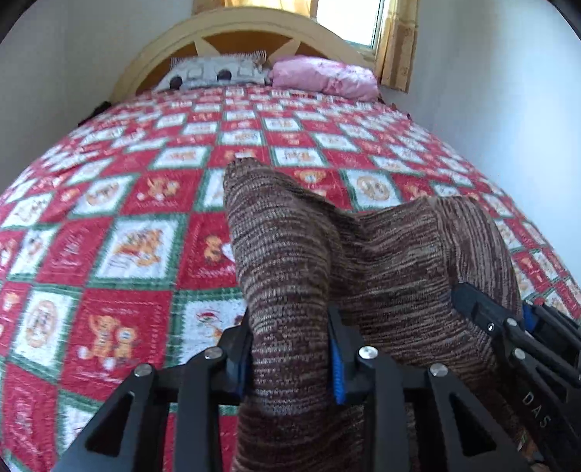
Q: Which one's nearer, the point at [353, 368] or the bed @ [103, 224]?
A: The point at [353, 368].
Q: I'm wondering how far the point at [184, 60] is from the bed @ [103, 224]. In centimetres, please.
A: 143.7 cm.
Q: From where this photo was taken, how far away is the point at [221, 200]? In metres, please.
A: 0.261 m.
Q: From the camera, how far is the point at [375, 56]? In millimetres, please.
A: 1205 mm.
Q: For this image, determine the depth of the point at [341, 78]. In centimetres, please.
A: 99.7 cm.
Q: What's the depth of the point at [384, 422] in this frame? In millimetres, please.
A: 43 mm.
